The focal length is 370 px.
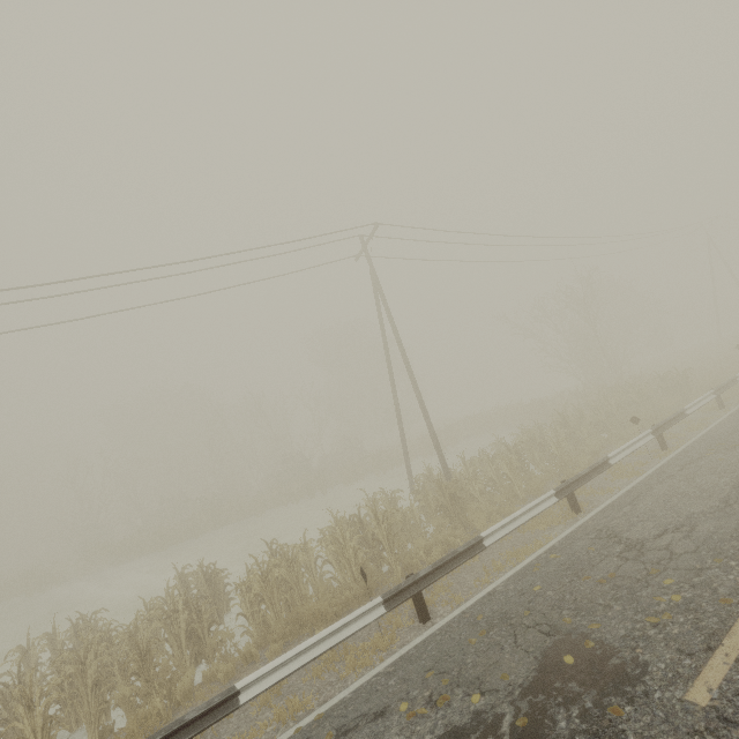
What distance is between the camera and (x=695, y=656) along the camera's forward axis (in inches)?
161

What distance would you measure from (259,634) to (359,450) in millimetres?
30901

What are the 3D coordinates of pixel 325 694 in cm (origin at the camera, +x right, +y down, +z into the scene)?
(-71, 517, 588)

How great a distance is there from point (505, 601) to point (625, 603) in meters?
1.86

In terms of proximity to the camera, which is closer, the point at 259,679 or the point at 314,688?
the point at 259,679

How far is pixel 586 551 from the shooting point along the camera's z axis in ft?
23.4

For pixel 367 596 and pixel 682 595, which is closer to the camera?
pixel 682 595

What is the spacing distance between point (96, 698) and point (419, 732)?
7.59 metres

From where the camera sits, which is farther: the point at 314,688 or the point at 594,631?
the point at 314,688

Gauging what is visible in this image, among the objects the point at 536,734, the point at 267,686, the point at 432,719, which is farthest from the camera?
the point at 267,686

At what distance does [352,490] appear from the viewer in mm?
26922

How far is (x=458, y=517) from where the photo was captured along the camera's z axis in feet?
36.0

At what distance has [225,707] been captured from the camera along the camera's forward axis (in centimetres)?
521

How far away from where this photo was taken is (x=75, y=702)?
7066 mm

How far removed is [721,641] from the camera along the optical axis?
4168 millimetres

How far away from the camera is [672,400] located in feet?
56.3

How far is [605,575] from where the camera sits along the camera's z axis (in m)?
6.11

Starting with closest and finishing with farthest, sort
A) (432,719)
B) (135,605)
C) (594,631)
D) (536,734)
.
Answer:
(536,734) → (432,719) → (594,631) → (135,605)

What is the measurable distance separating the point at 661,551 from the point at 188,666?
937cm
